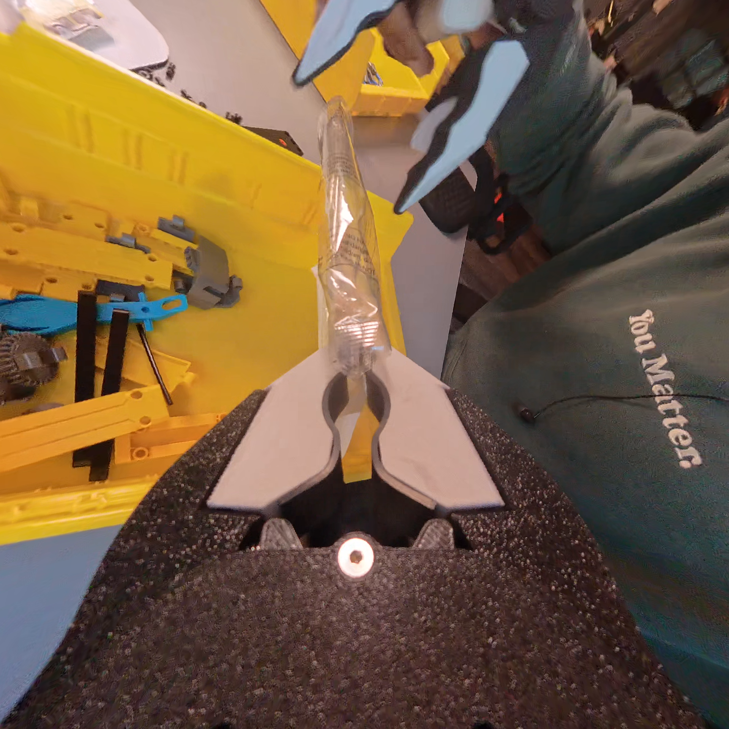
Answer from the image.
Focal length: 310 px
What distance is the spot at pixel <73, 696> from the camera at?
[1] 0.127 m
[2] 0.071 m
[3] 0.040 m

3

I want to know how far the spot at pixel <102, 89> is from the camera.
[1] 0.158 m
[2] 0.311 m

1

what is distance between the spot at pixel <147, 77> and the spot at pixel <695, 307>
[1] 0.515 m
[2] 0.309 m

1

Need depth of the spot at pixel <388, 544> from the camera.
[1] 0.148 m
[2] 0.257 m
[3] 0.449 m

2

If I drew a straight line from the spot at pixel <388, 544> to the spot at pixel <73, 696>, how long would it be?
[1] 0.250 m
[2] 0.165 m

1

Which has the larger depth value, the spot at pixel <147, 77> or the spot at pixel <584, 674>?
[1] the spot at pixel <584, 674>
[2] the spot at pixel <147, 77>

2

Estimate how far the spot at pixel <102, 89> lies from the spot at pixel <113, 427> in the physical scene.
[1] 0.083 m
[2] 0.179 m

2

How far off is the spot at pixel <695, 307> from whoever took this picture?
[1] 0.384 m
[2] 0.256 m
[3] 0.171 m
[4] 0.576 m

2

